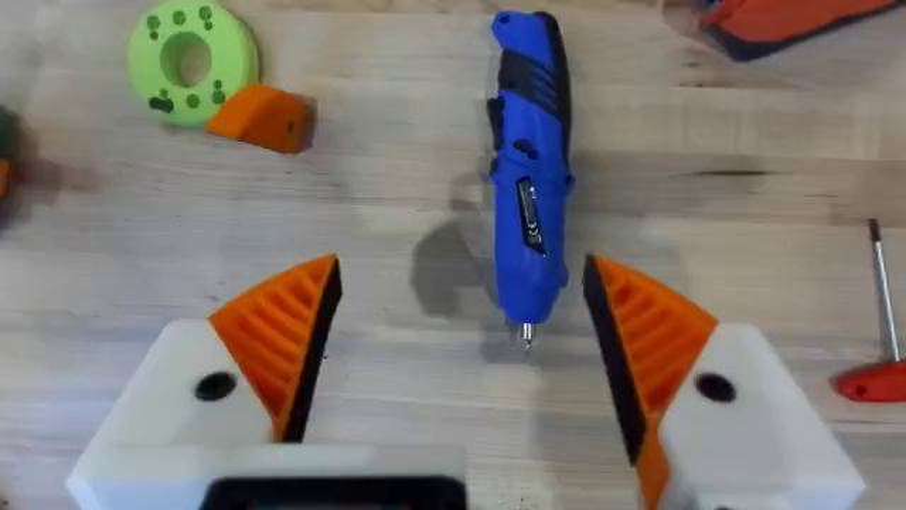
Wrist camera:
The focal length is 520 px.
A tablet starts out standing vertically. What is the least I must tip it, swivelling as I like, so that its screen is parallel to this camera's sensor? 83 degrees.
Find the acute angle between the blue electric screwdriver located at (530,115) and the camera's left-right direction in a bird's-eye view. 87 degrees.
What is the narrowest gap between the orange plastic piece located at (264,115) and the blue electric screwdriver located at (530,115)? 5 in.
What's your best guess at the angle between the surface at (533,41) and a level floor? 3 degrees.
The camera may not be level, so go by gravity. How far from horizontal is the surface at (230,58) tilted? 1 degree.
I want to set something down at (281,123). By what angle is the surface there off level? 88 degrees.
